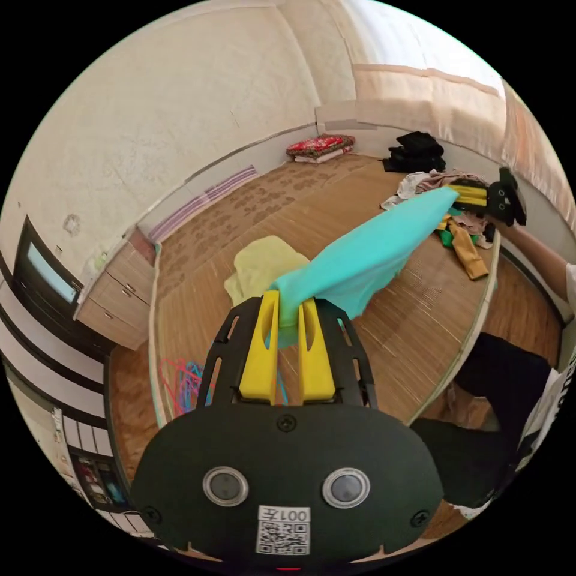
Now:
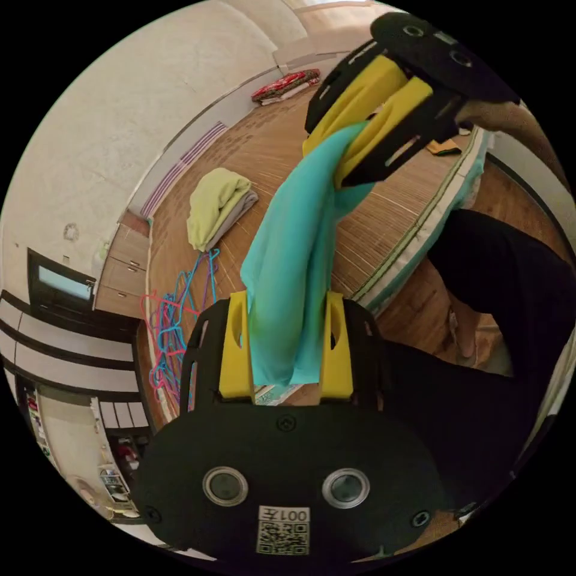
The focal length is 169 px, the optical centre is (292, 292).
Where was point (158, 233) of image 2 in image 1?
[169, 268]
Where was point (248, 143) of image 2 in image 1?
[291, 208]
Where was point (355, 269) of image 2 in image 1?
[422, 387]
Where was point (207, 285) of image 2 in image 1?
hidden
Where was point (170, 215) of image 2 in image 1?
[188, 255]
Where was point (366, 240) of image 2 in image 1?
[430, 364]
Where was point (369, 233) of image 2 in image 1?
[431, 358]
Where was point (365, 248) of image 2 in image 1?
[429, 370]
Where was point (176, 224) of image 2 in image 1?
[198, 270]
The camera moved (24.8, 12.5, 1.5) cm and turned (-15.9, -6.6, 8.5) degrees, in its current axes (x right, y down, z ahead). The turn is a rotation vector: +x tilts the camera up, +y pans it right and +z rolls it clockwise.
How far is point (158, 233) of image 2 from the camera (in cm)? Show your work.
Match in image 1: (169, 268)
Lens distortion: too large to triangulate
Estimated depth ≈ 102.0 cm
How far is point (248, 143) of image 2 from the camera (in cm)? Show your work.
Match in image 1: (291, 208)
Lens distortion: too large to triangulate
Estimated depth ≈ 71.3 cm
